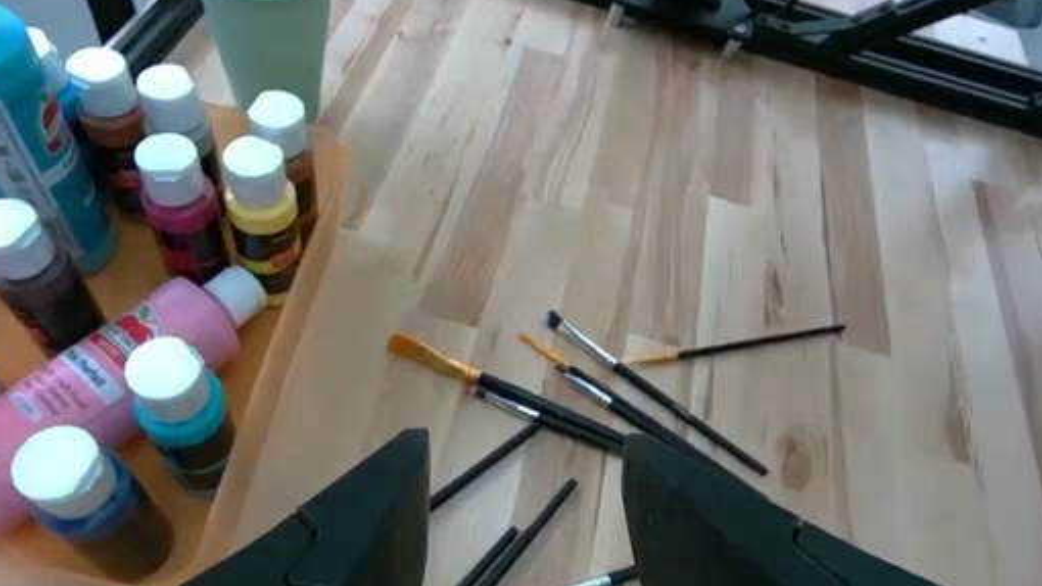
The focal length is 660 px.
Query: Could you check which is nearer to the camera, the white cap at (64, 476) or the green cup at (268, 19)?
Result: the white cap
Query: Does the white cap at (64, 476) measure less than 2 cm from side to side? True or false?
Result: false
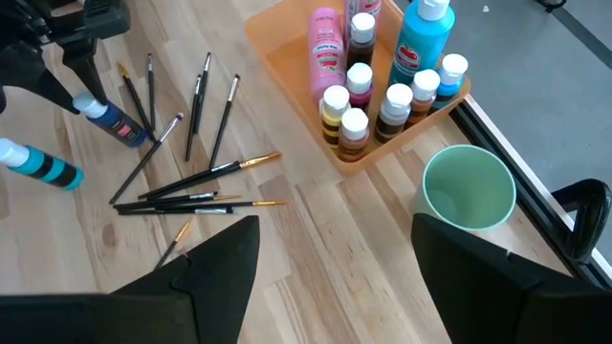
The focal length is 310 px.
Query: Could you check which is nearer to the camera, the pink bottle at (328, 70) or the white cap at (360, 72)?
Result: the white cap
